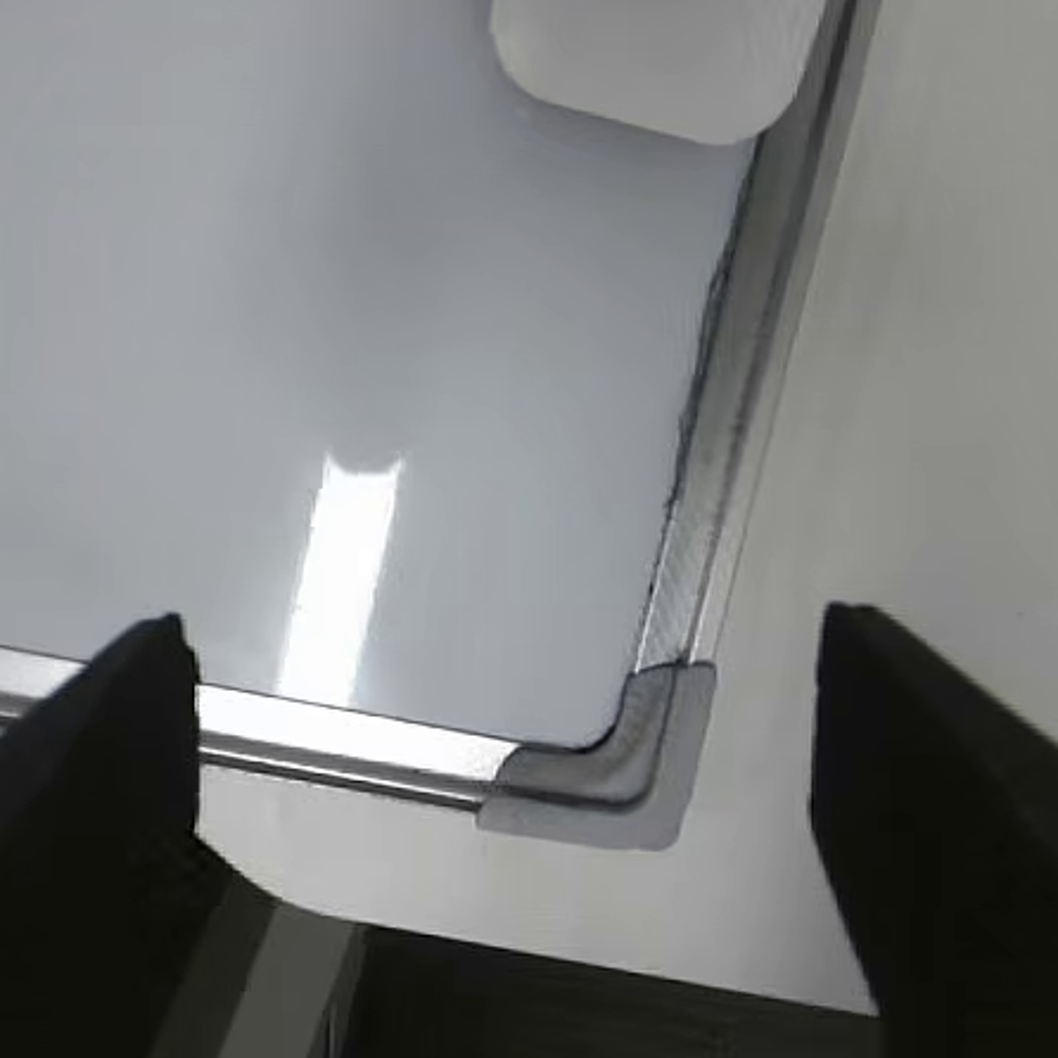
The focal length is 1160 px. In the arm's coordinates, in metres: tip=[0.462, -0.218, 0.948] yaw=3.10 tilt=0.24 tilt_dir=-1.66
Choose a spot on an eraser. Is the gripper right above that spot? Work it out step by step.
Eraser: at (663, 27)
Where the gripper would land: (483, 443)
Error right in the image ≈ 0.036 m
Error up in the image ≈ 0.088 m
Image right, in the arm's axes = (cos(yaw), sin(yaw)) = (cos(3.10), sin(3.10)) = (-0.999, 0.042)
Image up, in the arm's axes = (-sin(yaw), cos(yaw)) = (-0.042, -0.999)
Move = error right * image right + error up * image up = 0.036 * (-0.999, 0.042) + 0.088 * (-0.042, -0.999) = (-0.040, -0.086) m
Target = tip + move = (0.462, -0.218) + (-0.040, -0.086) = (0.422, -0.304) m
Length of the move = sqrt((-0.040)^2 + (-0.086)^2) = 0.095 m
Lined up (within 0.02 m)? 0.095 >= 0.02, so no
